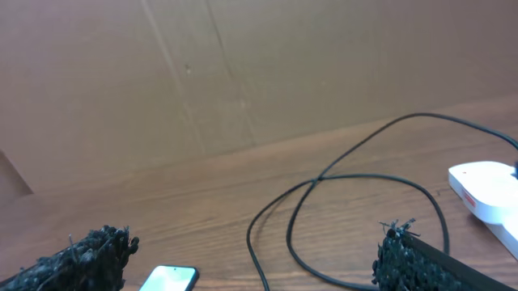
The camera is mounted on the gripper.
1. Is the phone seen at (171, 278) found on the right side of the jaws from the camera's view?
No
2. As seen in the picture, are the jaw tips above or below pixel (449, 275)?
Above
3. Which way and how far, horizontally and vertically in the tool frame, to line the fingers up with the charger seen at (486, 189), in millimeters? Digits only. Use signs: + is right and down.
225, 76
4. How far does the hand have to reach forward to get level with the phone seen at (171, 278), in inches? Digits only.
6.6
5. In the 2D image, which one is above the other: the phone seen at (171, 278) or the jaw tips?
The jaw tips
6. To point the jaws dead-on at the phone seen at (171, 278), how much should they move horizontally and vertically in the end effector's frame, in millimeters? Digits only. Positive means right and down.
-114, 233
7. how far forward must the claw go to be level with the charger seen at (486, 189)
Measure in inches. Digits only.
5.7
